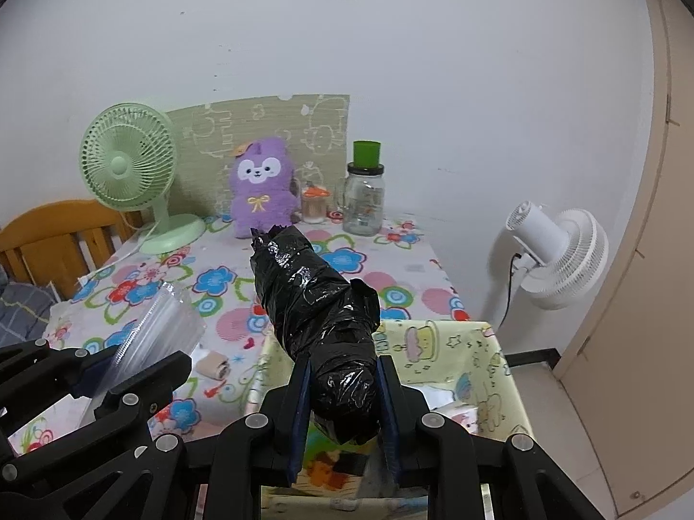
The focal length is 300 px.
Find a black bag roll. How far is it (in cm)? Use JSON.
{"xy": [322, 315], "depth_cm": 12.4}
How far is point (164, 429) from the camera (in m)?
0.25
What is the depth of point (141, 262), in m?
0.51
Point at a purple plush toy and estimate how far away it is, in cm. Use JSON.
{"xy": [264, 202], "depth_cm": 55.5}
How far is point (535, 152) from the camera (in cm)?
61.8
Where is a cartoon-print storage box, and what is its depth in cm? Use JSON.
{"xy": [456, 356], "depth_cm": 26.5}
